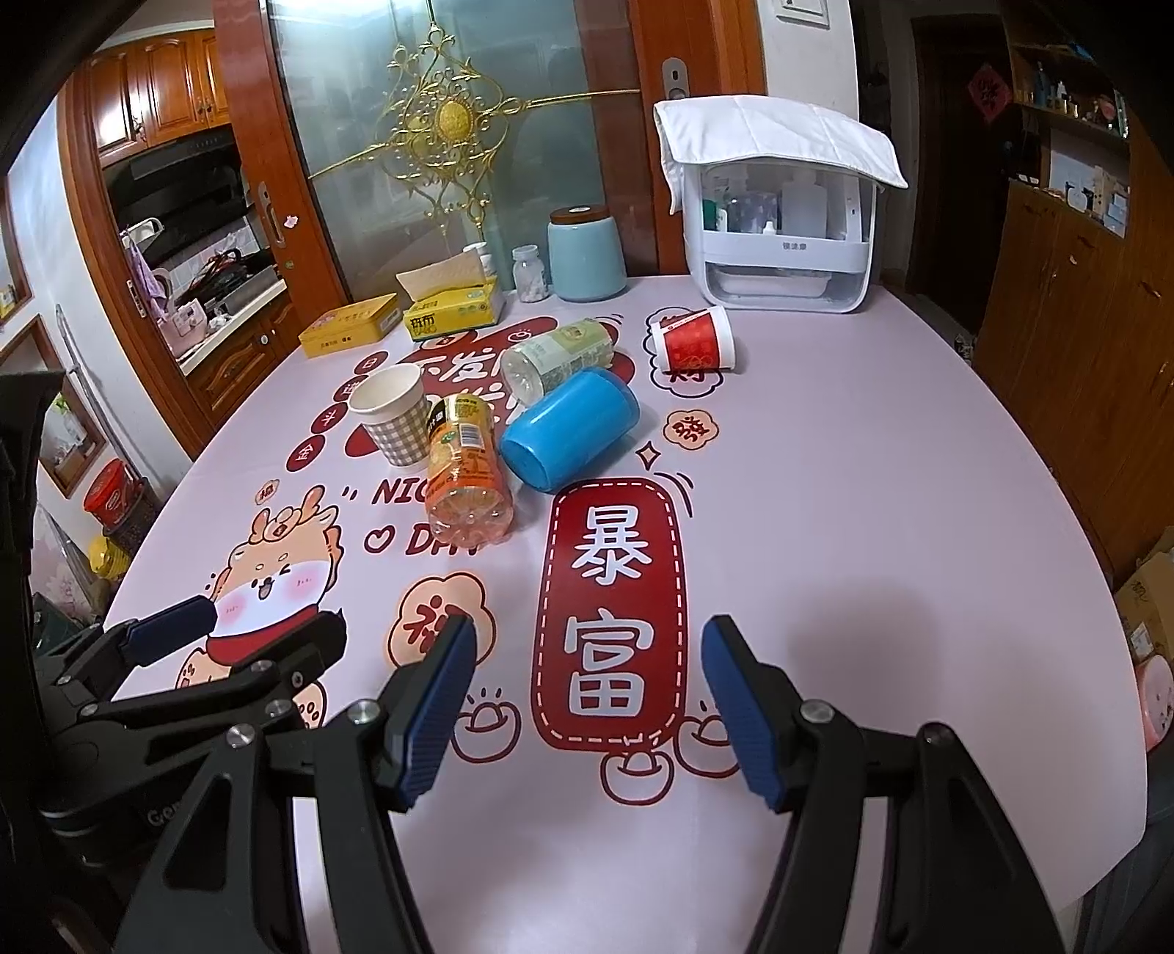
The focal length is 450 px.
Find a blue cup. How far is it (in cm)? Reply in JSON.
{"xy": [588, 412], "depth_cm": 34.2}
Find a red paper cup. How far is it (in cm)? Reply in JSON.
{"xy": [690, 343], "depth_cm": 41.4}
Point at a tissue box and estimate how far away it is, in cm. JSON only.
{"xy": [458, 310], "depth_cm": 57.4}
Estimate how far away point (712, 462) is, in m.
0.361
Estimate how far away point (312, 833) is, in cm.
18.8
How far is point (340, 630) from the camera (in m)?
0.140
